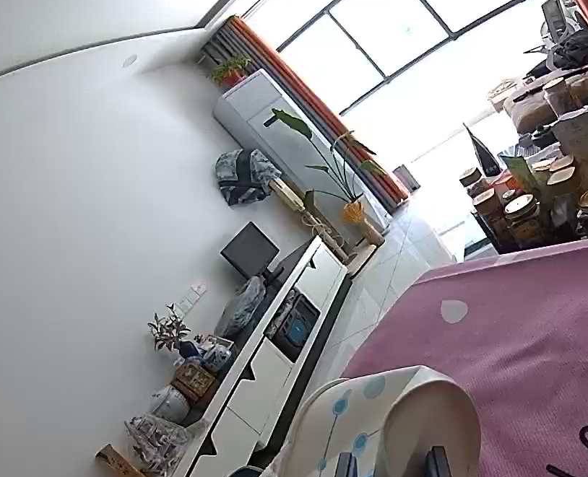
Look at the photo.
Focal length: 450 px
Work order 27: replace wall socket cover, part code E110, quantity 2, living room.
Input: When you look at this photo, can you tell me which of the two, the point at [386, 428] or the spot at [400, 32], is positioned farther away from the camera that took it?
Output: Of the point at [386, 428] and the spot at [400, 32], the more distant from the viewpoint is the spot at [400, 32].
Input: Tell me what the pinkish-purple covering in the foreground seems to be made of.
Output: Fabric
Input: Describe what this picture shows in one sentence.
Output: A tilted view of a bright room shows a low white cabinet with a small screen and ornaments along a pale wall, a tall plant near large windows, a table crowded with jars, and a pinkish-purple cloth with a pale, blue-dotted object in front.
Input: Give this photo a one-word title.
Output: Indoors
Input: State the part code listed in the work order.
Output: E110
